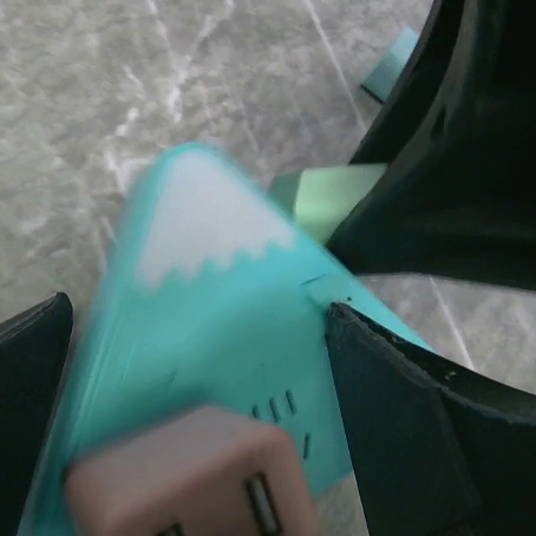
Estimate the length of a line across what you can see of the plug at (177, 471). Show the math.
True size ≈ 5.4 cm
Edge pixels: (67, 471), (302, 471)
Size in the image = 302 - 67 = 235 px
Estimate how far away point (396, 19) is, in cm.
31.8
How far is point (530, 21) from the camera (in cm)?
8.0
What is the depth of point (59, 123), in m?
0.192
